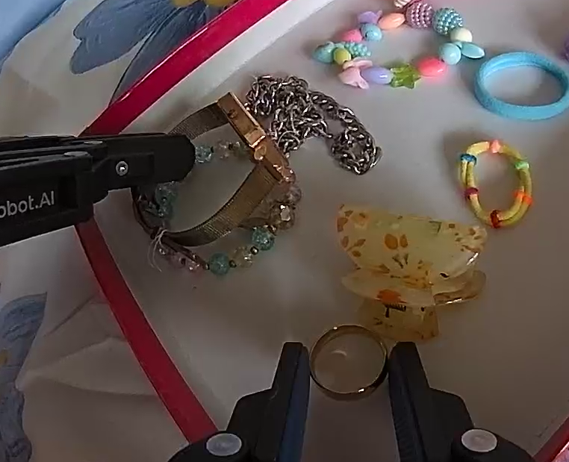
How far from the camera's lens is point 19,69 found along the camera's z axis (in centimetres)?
36.7

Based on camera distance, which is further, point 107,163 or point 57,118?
point 57,118

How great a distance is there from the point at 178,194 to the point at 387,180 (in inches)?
3.38

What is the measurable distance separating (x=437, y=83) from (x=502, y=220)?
70mm

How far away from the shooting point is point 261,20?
0.21 m

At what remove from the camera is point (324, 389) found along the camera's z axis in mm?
125

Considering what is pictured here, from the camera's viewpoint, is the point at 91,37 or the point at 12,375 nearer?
the point at 12,375

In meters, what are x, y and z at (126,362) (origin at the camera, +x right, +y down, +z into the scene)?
(-0.060, 0.048, 0.161)

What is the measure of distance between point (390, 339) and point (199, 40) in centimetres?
16.2

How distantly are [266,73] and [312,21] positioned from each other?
0.04 m

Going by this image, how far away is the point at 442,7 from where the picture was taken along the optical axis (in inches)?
7.67

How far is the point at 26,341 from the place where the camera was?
0.630ft

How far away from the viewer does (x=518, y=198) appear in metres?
0.13

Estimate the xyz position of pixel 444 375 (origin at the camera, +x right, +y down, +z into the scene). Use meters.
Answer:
(0.043, 0.040, 0.117)

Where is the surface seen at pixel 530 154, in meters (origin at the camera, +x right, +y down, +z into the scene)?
(0.084, -0.027, 0.140)

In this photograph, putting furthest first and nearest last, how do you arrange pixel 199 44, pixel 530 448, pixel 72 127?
1. pixel 72 127
2. pixel 199 44
3. pixel 530 448

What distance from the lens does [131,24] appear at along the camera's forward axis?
328mm

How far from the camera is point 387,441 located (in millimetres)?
113

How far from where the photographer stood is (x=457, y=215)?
14.0cm

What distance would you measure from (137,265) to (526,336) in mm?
142

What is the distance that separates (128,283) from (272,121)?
3.45 inches

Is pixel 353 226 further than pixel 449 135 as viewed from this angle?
No

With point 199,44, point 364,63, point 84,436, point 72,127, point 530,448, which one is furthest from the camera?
point 72,127
